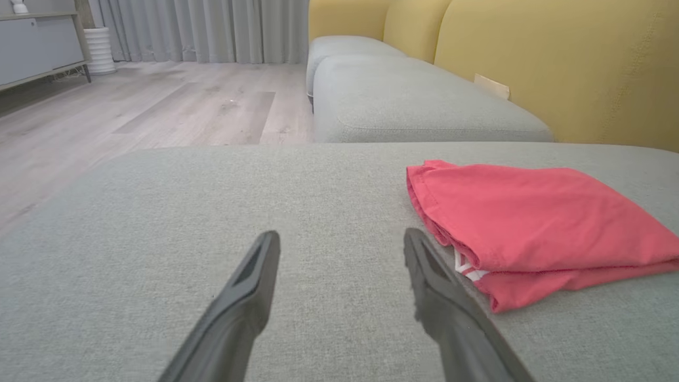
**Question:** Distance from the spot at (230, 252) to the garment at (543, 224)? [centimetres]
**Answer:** 26.7

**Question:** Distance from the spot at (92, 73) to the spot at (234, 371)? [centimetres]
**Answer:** 366.1

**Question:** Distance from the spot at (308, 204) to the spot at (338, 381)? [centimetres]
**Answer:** 18.2

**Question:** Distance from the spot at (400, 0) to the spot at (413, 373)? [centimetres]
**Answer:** 264.3

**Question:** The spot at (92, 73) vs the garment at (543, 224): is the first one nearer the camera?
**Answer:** no

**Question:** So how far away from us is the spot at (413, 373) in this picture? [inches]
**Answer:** 7.5

